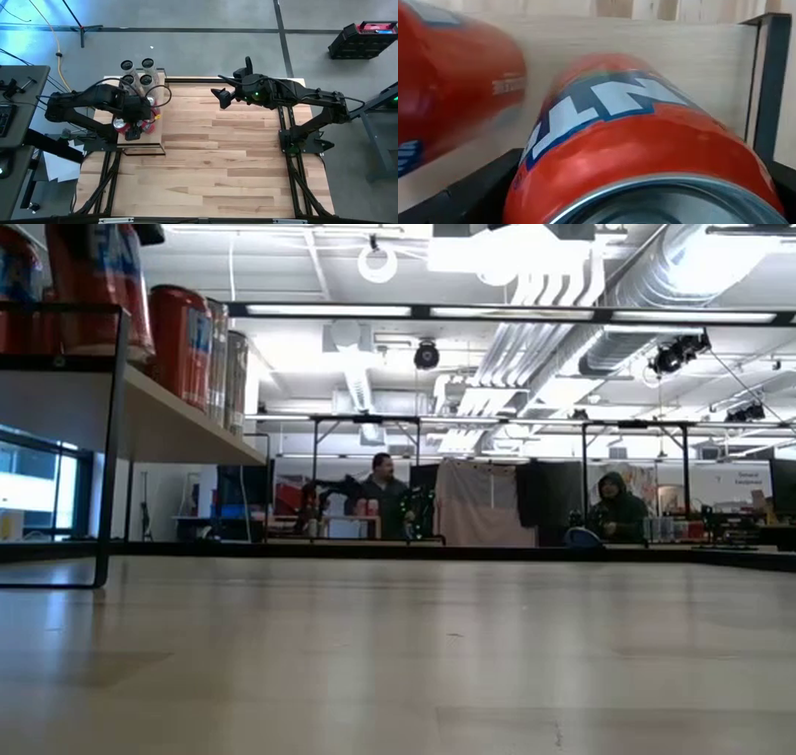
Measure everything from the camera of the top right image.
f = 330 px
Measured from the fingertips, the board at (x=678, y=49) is 10.8 centimeters away.
